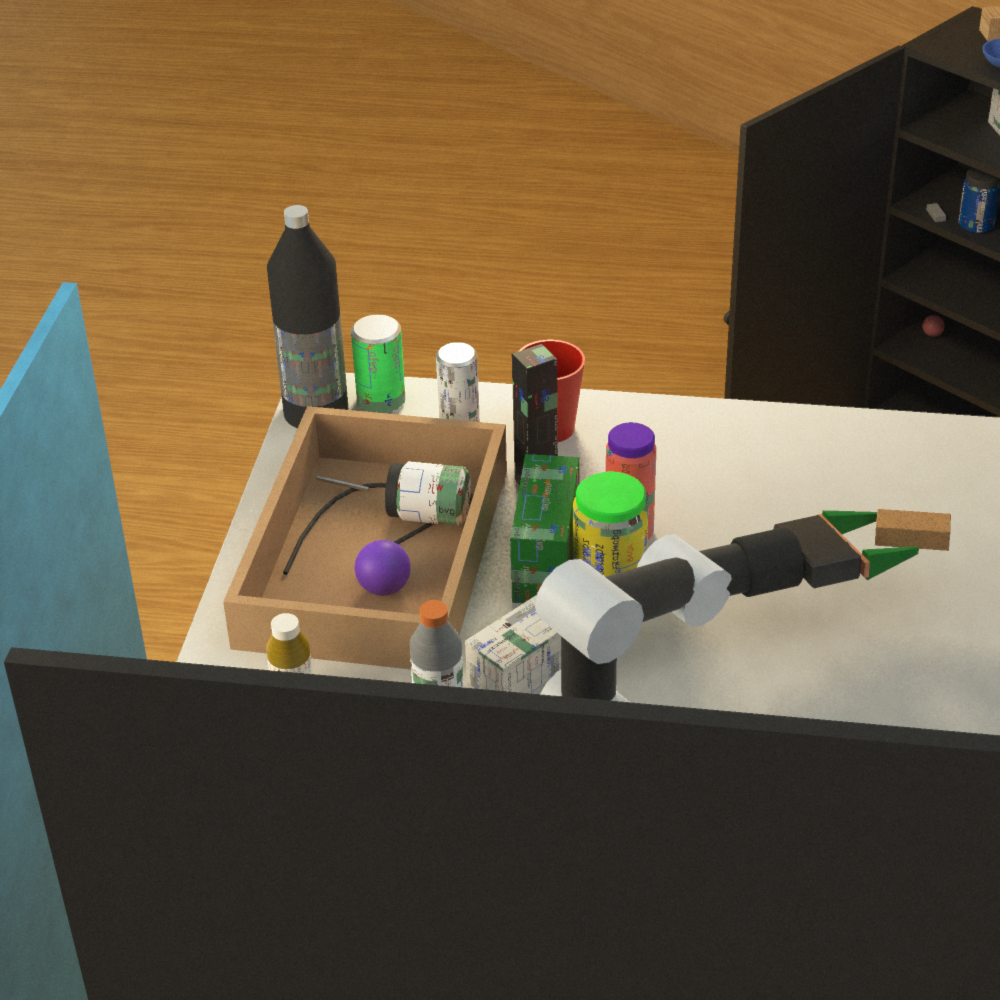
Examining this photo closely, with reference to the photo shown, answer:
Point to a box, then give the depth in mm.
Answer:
(534, 405), 2443 mm

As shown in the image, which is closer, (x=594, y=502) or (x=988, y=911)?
(x=988, y=911)

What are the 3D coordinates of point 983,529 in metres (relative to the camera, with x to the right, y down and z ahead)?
(0.598, 0.036, 2.456)

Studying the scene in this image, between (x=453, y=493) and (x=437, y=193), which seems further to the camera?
(x=437, y=193)

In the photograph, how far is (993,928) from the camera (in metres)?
1.827

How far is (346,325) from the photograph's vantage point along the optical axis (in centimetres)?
447.7

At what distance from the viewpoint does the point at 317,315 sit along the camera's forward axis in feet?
8.312

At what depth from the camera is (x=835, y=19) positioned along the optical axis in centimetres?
461.0

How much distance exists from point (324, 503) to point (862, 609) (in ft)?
2.248

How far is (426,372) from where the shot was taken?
4329mm

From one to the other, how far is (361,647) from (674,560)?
1.230ft

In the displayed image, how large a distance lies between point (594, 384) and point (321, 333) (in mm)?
1781

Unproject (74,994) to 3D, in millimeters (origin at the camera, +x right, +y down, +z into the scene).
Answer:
(-632, 735, 2953)

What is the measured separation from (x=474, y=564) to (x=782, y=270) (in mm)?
1507

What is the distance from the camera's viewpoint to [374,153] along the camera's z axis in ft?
16.675

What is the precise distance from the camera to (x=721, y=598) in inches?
88.13

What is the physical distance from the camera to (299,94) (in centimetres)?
534.1
